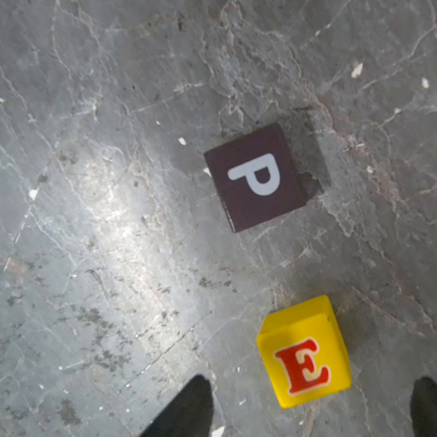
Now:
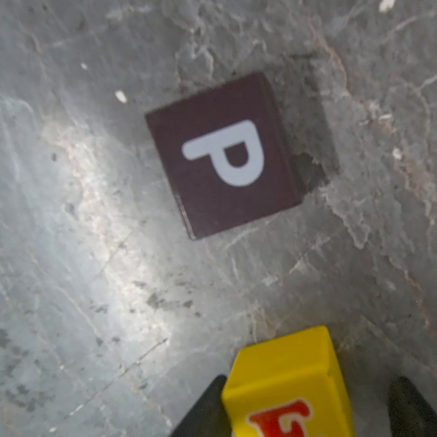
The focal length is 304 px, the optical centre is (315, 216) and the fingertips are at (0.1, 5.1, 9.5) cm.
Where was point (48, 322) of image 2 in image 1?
[128, 301]
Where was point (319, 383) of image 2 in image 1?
[322, 326]
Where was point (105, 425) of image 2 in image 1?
[167, 380]
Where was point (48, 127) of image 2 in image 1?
[133, 164]
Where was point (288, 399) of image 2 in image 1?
[301, 338]
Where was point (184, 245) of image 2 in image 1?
[225, 241]
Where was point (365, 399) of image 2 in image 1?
[359, 351]
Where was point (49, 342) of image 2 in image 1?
[128, 317]
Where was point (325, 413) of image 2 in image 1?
[327, 348]
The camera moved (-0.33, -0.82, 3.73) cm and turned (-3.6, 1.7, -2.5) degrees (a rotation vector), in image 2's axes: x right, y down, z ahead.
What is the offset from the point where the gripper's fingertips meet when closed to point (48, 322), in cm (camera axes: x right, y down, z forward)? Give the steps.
In image 1: (128, 301)
Lens distortion: small
Corrected for the turn = (128, 301) rotated by (3.6, -1.7, 2.5) degrees = (115, 274)
Shift in x = 115 - 48 = 67 px
Pixels from centre = 115 - 315 = -200 px
Depth = (focal length * move right - pixels from centre * move ahead) / shift = (304 * (-0.33) - (-200) * 3.73) / 67 = (-100.32 - (-746)) / 67 = 645.68 / 67 = 9.6 cm
Right of the camera ≈ -8.5 cm
Down from the camera ≈ 3.1 cm
Offset = (right, down, depth) - fingertips = (-8.5, 3.1, 9.6) - (0.1, 5.1, 9.5) = (-8.6, -2.0, 0.1) cm
Between the fingers? no
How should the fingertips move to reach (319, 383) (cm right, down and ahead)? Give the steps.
In image 1: (322, 326)
Lens distortion: small
Corrected for the turn = (322, 326) rotated by (3.6, -1.7, 2.5) degrees = (309, 305)
Shift in y = 305 - 383 = -78 px
Pixels from centre = 305 - 216 = 89 px
Depth = (focal length * move down - pixels from centre * move ahead) / shift = (304 * (-0.82) - 89 * 3.73) / (-78) = (-249.28 - 331.97) / (-78) = -581.25 / (-78) = 7.5 cm
Right of the camera ≈ 0.1 cm
Down from the camera ≈ 3.8 cm
Offset = (right, down, depth) - fingertips = (0.1, 3.8, 7.5) - (0.1, 5.1, 9.5) = (0.0, -1.3, -2.0) cm
Between the fingers? no
